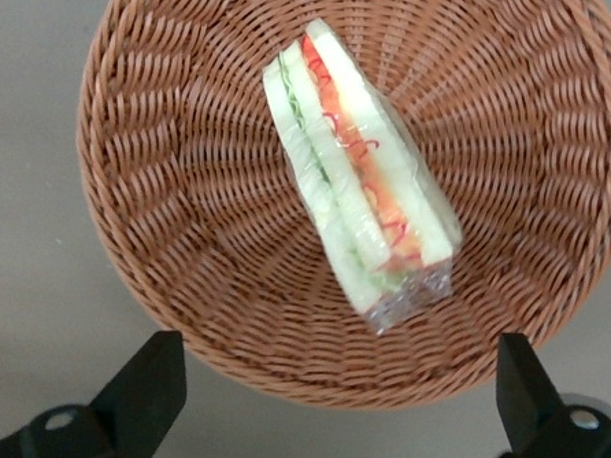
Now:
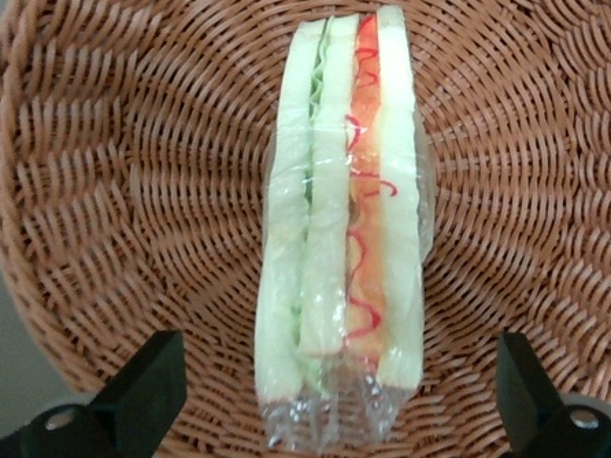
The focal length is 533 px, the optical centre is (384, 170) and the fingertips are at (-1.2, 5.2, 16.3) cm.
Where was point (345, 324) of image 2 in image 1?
[385, 240]
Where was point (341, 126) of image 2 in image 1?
[323, 122]
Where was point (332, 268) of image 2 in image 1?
[357, 211]
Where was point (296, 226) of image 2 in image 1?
[326, 200]
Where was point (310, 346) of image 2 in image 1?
[369, 265]
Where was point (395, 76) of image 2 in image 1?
[340, 68]
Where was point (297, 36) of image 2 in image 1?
[265, 77]
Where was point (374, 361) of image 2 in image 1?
[416, 253]
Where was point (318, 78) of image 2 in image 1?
[293, 100]
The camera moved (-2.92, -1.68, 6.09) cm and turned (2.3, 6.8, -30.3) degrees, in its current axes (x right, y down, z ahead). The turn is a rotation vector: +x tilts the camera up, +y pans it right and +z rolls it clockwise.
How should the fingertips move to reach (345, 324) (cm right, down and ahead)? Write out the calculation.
Match in image 1: (385, 240)
Lens distortion: small
With the camera's turn undone = (385, 240) rotated by (-2.3, -6.8, 30.3) degrees = (282, 236)
Disparity in y = 236 − 324 = -88 px
Pixels from centre = 236 − 170 = 66 px
Depth = (focal length × move down − pixels from centre × move ahead) ÷ disparity = (533 × (-1.68) − 66 × 6.09) ÷ (-88) = (-895.44 − 401.94) ÷ (-88) = -1297.38 ÷ (-88) = 14.7 cm
Right of the camera = (x − centre x) × depth ÷ focal length = (345 − 384) × 14.7 ÷ 533 = -1.1 cm
Down from the camera = (y − centre y) × depth ÷ focal length = (324 − 170) × 14.7 ÷ 533 = 4.2 cm
Offset = (right, down, depth) − fingertips = (-1.1, 4.2, 14.7) − (-1.2, 5.2, 16.3) = (0.1, -1.0, -1.6) cm
Is that point where the fingertips would close? maybe
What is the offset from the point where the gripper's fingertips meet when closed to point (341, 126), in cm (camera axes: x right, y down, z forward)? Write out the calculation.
Match in image 1: (323, 122)
Lens distortion: small
With the camera's turn undone = (323, 122) rotated by (-2.3, -6.8, 30.3) degrees = (289, 101)
Disparity in x = 289 − 341 = -52 px
Pixels from centre = 289 − 384 = -95 px
Depth = (focal length × move right − pixels from centre × move ahead) ÷ disparity = (533 × (-2.92) − (-95) × 6.09) ÷ (-52) = (-1556.36 − (-578.55)) ÷ (-52) = -977.81 ÷ (-52) = 18.8 cm
Right of the camera = (x − centre x) × depth ÷ focal length = (341 − 384) × 18.8 ÷ 533 = -1.5 cm
Down from the camera = (y − centre y) × depth ÷ focal length = (126 − 170) × 18.8 ÷ 533 = -1.6 cm
Offset = (right, down, depth) − fingertips = (-1.5, -1.6, 18.8) − (-1.2, 5.2, 16.3) = (-0.3, -6.8, 2.5) cm
Is that point where the fingertips would close? no
